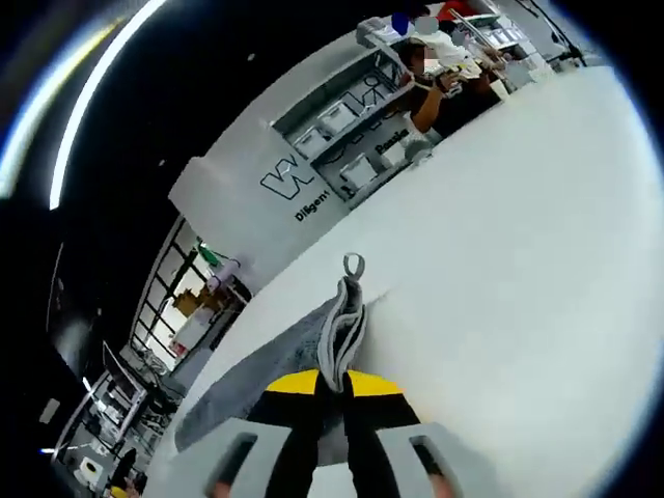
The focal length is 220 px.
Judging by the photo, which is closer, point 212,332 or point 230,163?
point 212,332

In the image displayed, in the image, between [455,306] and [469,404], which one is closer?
[469,404]

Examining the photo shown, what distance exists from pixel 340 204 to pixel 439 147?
6.557ft

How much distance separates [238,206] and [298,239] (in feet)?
3.051

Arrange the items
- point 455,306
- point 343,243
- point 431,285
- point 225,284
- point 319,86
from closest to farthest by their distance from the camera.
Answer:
point 455,306
point 431,285
point 343,243
point 319,86
point 225,284

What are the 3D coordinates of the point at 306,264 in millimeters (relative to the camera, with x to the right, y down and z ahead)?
(-114, -11, 895)

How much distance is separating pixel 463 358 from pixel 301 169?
2894mm

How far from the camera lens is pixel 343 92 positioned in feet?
7.381

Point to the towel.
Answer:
[340,331]

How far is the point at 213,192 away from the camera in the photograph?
250.1cm

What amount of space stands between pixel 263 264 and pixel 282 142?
1670 millimetres

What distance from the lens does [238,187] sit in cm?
256.4

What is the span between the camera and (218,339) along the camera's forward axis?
2.058 meters

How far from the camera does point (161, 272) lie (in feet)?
11.598

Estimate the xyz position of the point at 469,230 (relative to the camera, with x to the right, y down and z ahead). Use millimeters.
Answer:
(182, -48, 251)

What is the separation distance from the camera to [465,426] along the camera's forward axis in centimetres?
9.3

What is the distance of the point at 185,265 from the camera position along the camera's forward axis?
3487 mm

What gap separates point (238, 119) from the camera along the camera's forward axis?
2326 millimetres
